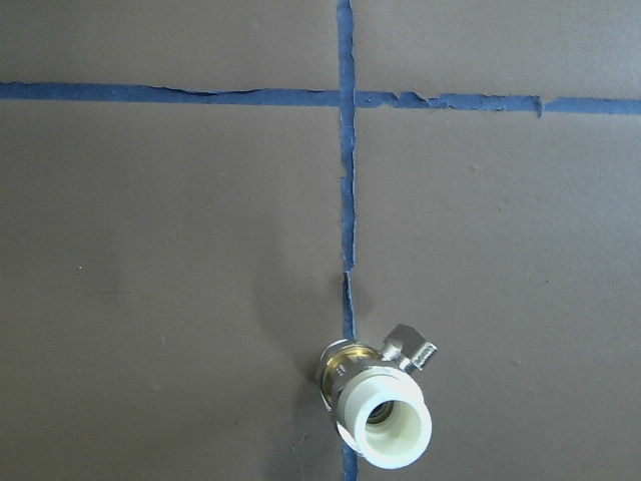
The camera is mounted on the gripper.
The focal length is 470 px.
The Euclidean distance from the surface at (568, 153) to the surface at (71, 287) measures 12 inches.
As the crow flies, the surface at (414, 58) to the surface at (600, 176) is 6 inches.
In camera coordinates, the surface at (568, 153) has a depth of 12 inches.
